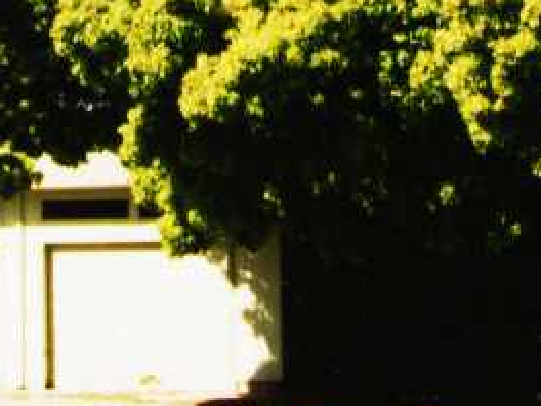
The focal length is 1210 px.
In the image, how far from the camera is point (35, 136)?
13783 millimetres

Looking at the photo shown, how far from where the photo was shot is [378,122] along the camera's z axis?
1163 centimetres

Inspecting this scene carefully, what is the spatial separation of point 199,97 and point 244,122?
1.00m

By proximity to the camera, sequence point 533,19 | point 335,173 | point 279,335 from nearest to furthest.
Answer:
point 533,19 < point 335,173 < point 279,335

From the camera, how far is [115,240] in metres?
18.9

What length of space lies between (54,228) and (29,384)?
2.48 metres

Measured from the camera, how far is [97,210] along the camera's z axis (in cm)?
1897

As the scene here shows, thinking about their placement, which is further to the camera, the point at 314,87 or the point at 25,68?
the point at 25,68

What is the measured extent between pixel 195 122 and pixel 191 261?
24.9ft

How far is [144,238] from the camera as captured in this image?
18.7 m

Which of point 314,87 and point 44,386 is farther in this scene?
point 44,386

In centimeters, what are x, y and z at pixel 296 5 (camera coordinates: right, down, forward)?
(23, -175, 1073)

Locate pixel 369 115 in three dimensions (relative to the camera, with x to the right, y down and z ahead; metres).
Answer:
(0.93, -0.82, 11.52)

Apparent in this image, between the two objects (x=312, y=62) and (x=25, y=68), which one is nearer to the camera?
(x=312, y=62)

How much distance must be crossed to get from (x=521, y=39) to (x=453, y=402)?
25.8ft

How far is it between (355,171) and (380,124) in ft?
1.73

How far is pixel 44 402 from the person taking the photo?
17545mm

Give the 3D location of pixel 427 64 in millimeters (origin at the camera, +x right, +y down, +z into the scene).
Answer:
(1346, -1195, 10601)

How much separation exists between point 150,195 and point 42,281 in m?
5.66

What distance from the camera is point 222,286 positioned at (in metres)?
18.5

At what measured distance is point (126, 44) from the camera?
11.3 meters

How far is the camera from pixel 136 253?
1884cm

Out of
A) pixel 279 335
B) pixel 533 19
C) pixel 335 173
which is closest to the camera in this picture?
pixel 533 19
